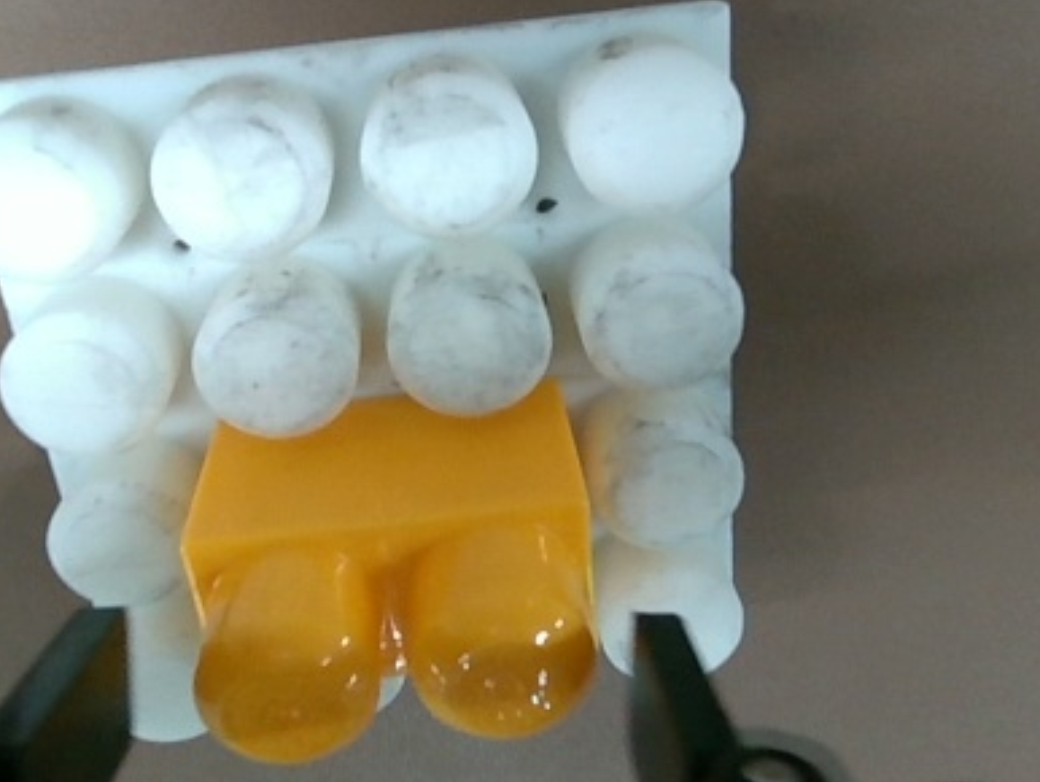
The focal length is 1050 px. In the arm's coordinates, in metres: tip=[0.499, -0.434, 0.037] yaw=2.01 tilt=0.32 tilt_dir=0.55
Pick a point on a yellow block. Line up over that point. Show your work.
Yellow block: at (400, 540)
Where the gripper would land: (382, 652)
Gap right in the image ≈ 0.003 m
Gap up in the image ≈ 0.022 m
Image right, in the arm's axes = (cos(yaw), sin(yaw)) = (cos(2.01), sin(2.01)) = (-0.425, 0.905)
Image up, in the arm's axes = (-sin(yaw), cos(yaw)) = (-0.905, -0.425)
Move = gap right × image right + gap up × image up = 0.003 × (-0.425, 0.905) + 0.022 × (-0.905, -0.425) = (-0.021, -0.007) m
New position = tip + move = (0.499, -0.434) + (-0.021, -0.007) = (0.478, -0.441) m
Length of the move = √((-0.021)² + (-0.007)²) = 0.022 m
Lined up to begin with (within 0.02 m)? 0.022 ≥ 0.02, so no
